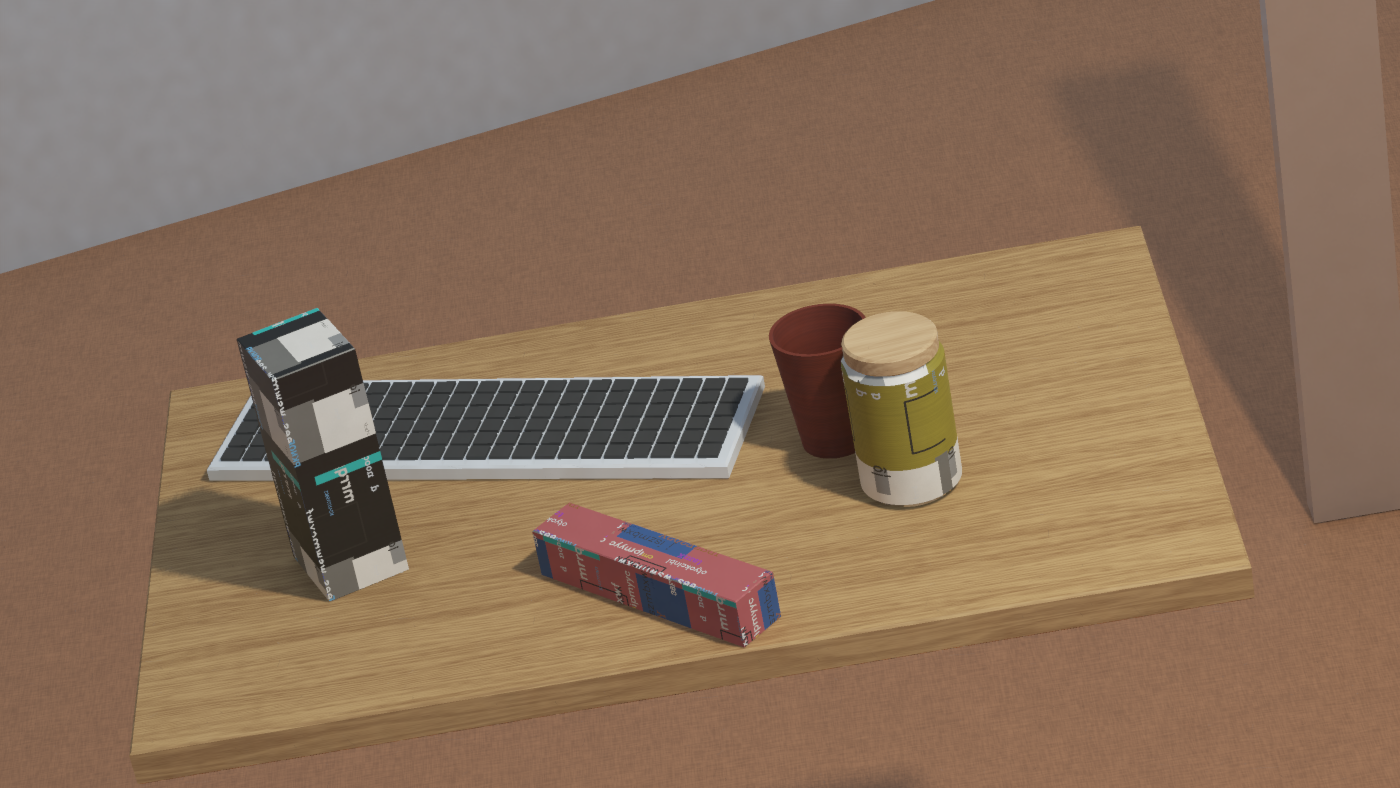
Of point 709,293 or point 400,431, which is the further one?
point 709,293

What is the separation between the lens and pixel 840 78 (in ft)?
18.38

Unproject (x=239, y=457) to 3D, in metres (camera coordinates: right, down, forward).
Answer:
(-0.370, 0.051, 3.107)

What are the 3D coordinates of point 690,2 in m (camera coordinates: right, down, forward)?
(-0.014, -0.571, 5.644)

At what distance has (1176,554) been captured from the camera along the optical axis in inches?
110.74

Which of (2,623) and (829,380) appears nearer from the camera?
(829,380)

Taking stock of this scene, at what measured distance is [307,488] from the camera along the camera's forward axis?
288.7cm

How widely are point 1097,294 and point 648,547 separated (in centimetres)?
49.7

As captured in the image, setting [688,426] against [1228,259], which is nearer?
[688,426]

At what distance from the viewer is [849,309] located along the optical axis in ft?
9.79

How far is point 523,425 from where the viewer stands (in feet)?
10.11

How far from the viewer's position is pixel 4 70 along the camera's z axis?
5.37 metres

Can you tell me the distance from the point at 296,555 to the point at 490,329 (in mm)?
2176

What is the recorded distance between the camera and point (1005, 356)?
3.08 m

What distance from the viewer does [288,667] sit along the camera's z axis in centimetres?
287.4

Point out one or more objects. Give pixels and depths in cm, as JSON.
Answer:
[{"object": "box", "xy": [323, 453], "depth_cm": 288.0}]

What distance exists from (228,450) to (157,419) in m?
2.00

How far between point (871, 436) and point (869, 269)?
7.369 ft
